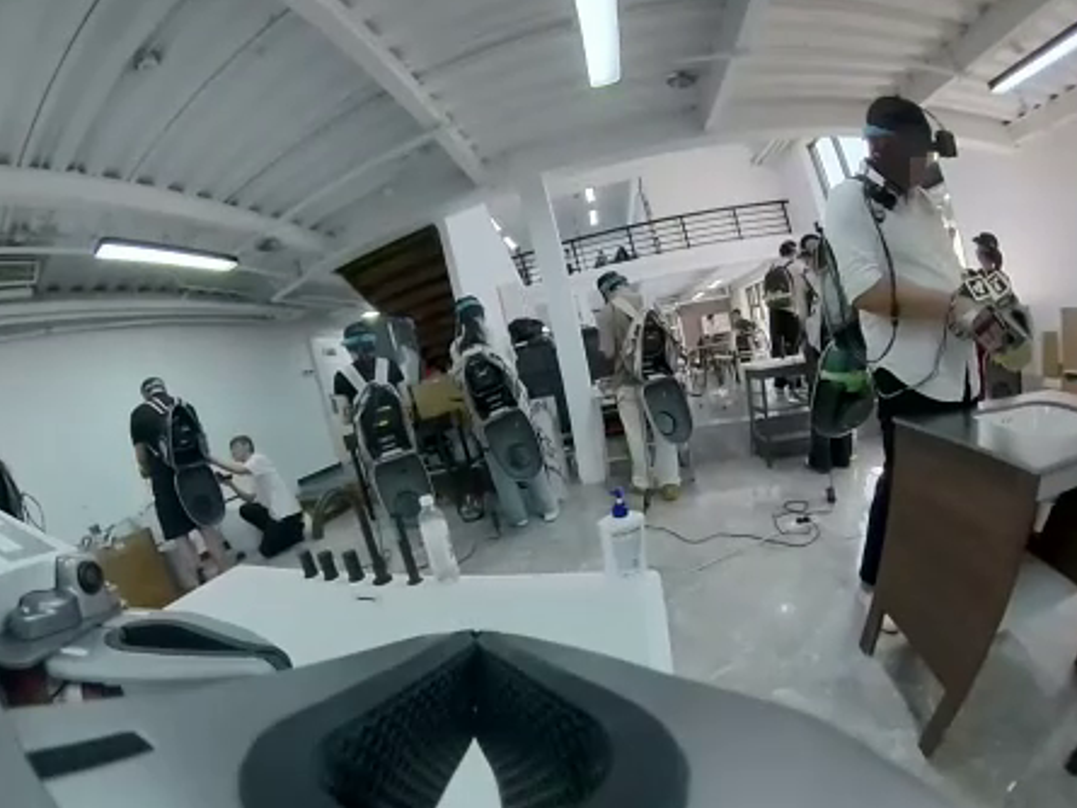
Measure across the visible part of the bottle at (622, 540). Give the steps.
True size ≈ 17.0 cm
Edges: (615, 489), (627, 573)
Size in pixels = √((627 - 615)² + (573 - 489)²) = 85 px
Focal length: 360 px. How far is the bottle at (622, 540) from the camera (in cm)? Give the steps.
Distance from the camera = focal length × true size / size in pixels = 360 × 17.0 / 85 = 72.0 cm
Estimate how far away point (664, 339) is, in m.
2.10
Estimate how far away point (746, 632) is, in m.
1.12
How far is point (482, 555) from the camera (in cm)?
224.1
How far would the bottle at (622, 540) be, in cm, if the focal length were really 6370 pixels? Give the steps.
Distance from the camera = focal length × true size / size in pixels = 6370 × 17.0 / 85 = 1274.0 cm
